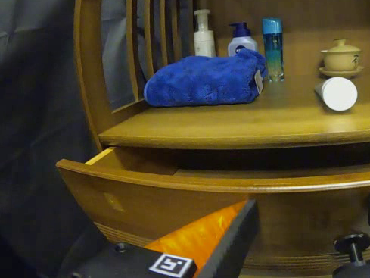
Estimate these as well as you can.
Q1. How far does the blue towel at <206, 80> lie from the point of view of this shot, in m?
A1. around 0.350 meters

Q2. depth check: the drawer at <317, 192> beyond the white cylinder at <338, 93>? True or false?
A2. false

Q3. What's the range from the camera to the lidded teacup at <341, 57>, in m?
A3. around 0.369 meters

